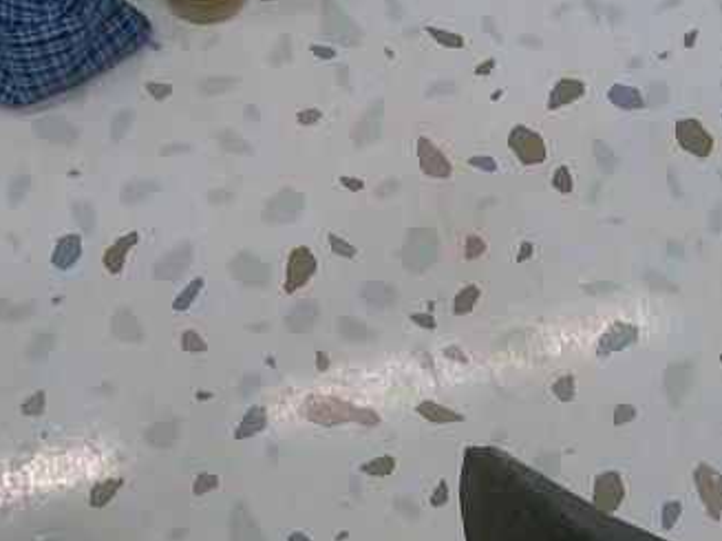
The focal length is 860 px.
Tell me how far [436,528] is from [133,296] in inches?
5.85

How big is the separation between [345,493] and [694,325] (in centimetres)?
15.5

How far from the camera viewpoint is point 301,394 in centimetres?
33.5

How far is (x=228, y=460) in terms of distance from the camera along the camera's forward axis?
32.4 cm

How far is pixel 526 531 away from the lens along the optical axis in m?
0.116

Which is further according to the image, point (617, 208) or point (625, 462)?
point (617, 208)

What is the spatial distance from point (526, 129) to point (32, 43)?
206mm

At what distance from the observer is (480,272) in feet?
1.173

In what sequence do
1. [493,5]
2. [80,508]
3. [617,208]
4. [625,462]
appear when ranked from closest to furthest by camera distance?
[80,508] < [625,462] < [617,208] < [493,5]

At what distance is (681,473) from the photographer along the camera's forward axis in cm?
34.0

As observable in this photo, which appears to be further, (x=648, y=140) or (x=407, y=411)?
(x=648, y=140)

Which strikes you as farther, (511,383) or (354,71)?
(354,71)

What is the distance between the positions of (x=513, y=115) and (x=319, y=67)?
86mm

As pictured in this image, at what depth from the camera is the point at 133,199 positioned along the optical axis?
0.353 meters

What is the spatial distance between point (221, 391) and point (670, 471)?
174 mm

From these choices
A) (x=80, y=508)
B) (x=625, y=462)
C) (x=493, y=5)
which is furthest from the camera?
(x=493, y=5)

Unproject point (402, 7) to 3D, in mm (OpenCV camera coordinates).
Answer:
(17, -116, 393)

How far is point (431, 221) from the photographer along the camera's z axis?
36.2cm

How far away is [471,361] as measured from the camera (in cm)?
34.6

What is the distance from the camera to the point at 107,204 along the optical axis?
35.1cm

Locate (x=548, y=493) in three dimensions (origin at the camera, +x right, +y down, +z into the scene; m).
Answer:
(0.025, 0.030, 0.117)

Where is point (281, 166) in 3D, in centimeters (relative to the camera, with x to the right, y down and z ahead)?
(-3.4, -4.3, 36.4)

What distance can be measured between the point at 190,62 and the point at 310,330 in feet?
0.428
